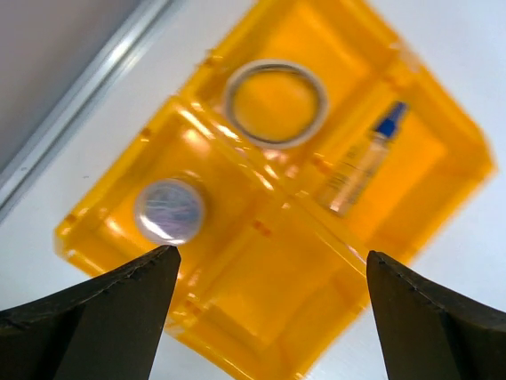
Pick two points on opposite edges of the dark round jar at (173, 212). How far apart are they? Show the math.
Actual size ≈ 5.8 cm
Opposite edges: (134, 212), (204, 212)
Size in the image = 204 - 134 = 70 px
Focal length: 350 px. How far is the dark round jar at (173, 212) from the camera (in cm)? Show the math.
Distance = focal length * actual size / size in the image = 350 * 5.8 / 70 = 29.0 cm
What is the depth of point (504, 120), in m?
0.384
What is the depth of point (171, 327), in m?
0.302
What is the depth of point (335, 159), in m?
0.285
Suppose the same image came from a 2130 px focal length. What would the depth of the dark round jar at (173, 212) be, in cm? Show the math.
Distance = focal length * actual size / size in the image = 2130 * 5.8 / 70 = 176.5 cm
